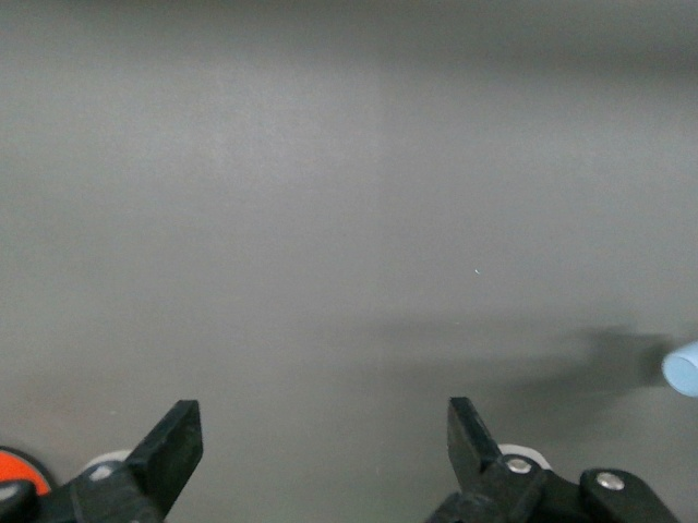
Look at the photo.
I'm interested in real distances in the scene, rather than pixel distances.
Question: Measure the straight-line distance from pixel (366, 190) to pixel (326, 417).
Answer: 12.9 inches.

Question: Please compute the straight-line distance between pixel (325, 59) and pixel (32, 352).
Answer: 22.1 inches.

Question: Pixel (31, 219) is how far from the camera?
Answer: 21.8 inches.

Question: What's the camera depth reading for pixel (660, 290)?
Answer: 23.8 inches.

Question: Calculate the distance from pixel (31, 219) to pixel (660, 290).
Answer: 34.4 inches.

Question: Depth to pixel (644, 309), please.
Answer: 23.9 inches.

